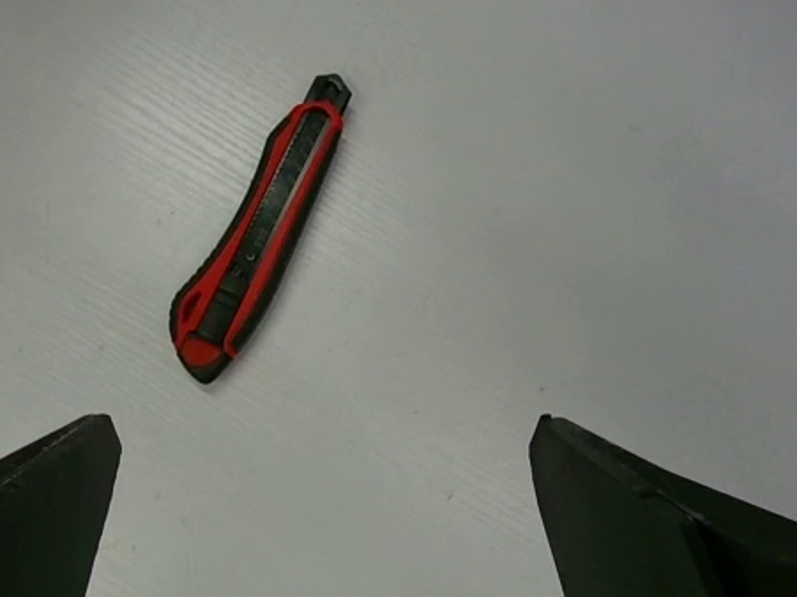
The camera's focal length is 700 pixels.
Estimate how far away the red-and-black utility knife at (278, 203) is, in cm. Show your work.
Physical span ≈ 15.5 cm
Edges: (184, 366), (347, 86)
Apparent span = sqrt((347 - 184)^2 + (366 - 86)^2) = 324 px
Depth = focal length * physical span / apparent span = 700 * 15.5 / 324 = 33.5 cm
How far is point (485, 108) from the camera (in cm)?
34.9
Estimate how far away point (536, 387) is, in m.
0.34
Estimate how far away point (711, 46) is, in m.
0.35
